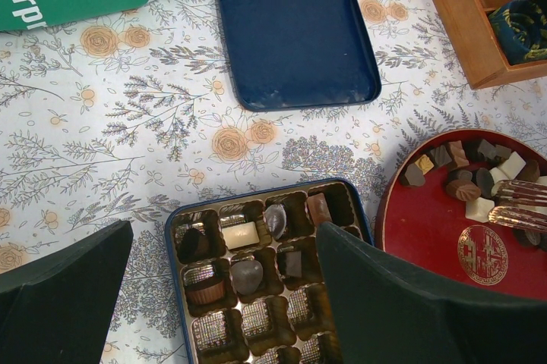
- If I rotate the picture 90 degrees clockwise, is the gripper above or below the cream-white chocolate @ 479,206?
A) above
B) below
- A)
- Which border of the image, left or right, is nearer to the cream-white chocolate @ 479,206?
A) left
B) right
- B)
